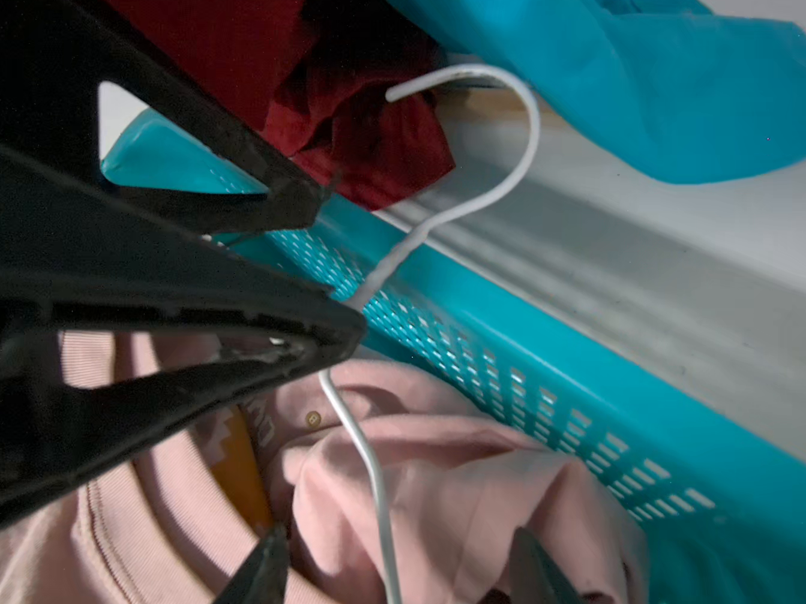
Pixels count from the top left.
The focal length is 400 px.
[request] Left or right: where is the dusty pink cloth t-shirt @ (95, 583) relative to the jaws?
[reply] left
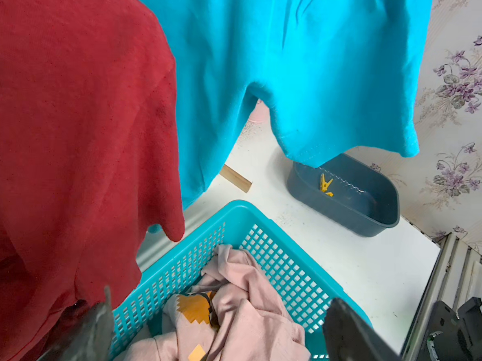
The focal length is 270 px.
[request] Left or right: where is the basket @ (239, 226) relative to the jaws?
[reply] right
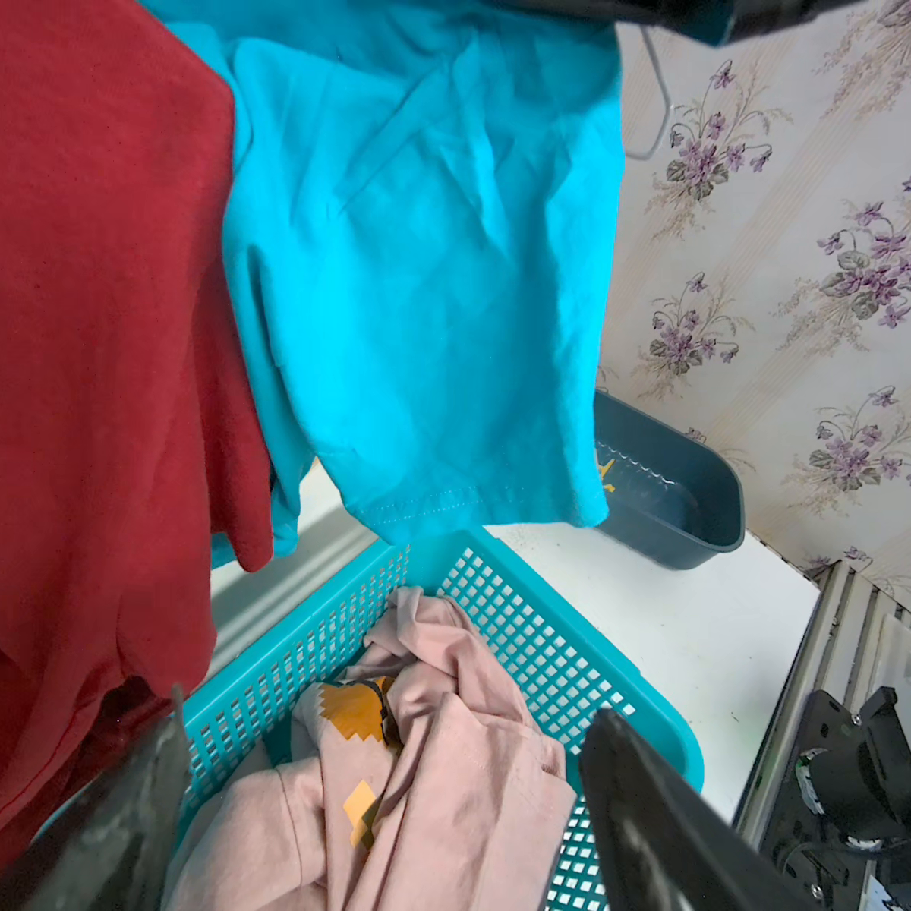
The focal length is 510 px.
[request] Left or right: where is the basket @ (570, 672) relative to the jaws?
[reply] right
